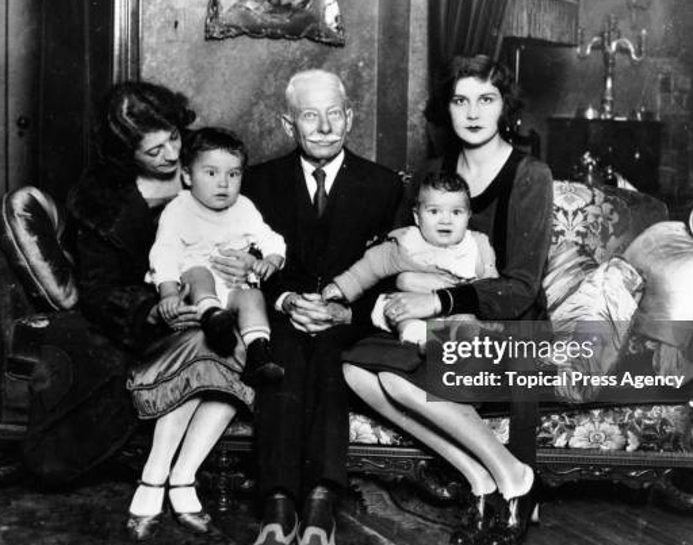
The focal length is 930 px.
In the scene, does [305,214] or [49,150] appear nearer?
[305,214]

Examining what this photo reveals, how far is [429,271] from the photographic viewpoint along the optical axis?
3.05 metres

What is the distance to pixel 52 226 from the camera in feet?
11.5

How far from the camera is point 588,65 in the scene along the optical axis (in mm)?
6387

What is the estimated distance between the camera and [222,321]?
283 cm

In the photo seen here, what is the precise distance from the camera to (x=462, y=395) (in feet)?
9.51

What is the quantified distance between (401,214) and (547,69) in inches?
136

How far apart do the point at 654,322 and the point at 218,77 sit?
271 centimetres

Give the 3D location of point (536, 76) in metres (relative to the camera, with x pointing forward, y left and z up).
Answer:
(6.31, -1.30, 1.34)

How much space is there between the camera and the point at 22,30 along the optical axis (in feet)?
18.3

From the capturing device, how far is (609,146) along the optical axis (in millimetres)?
5484

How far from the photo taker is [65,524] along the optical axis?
120 inches

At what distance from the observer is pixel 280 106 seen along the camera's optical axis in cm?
492

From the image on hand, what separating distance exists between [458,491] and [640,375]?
0.72 m

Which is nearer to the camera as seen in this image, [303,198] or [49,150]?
[303,198]

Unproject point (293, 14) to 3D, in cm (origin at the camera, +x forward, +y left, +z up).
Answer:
(488, 28, 136)

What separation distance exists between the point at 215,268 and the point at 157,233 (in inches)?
9.9

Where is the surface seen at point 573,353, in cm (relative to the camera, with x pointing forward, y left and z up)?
(305, -74, -27)

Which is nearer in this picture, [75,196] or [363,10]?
[75,196]

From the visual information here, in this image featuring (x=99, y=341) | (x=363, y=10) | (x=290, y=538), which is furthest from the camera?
(x=363, y=10)

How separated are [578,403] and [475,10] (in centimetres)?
199

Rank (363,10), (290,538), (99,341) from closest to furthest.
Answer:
(290,538), (99,341), (363,10)

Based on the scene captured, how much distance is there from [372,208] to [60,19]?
2.71m
